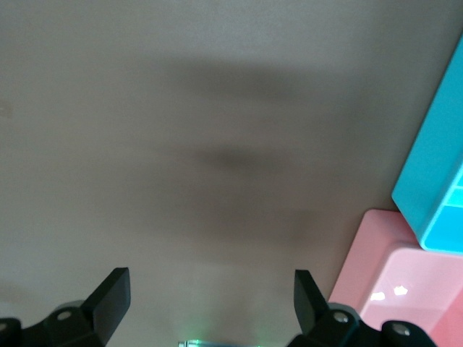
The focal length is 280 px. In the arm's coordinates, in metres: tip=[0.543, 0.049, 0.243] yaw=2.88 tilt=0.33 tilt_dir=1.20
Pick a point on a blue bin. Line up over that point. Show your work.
Blue bin: pixel (428, 191)
Where the gripper would land: (229, 142)
Gap right in the picture: about 0.236 m
Gap up in the picture: about -0.035 m
Picture right, in the arm's axes = (cos(yaw), sin(yaw)) = (cos(2.88), sin(2.88)) = (-0.966, 0.259)
Picture up, in the arm's axes = (-sin(yaw), cos(yaw)) = (-0.259, -0.966)
Move = gap right * picture right + gap up * picture up = 0.236 * (-0.966, 0.259) + (-0.035) * (-0.259, -0.966) = (-0.219, 0.095) m
New position = tip + move = (0.543, 0.049) + (-0.219, 0.095) = (0.324, 0.144) m
Distance to move = sqrt((-0.219)^2 + 0.095^2) = 0.239 m
Already lined up (within 0.02 m)? 0.239 >= 0.02, so no
